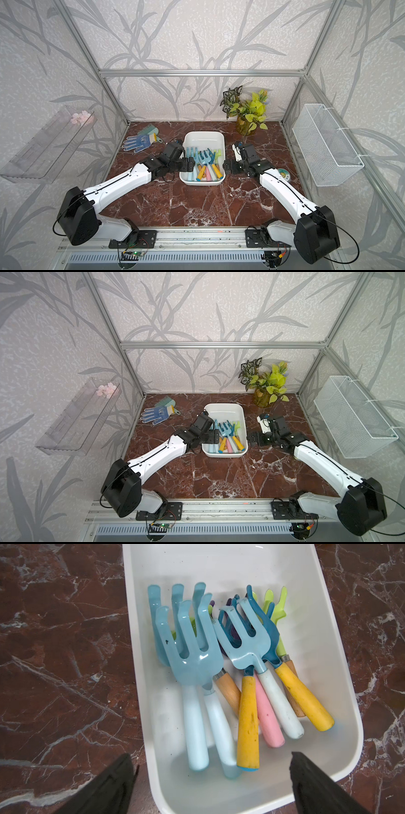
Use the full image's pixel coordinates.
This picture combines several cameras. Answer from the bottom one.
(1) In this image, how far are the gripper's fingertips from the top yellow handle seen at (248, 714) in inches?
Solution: 4.6 inches
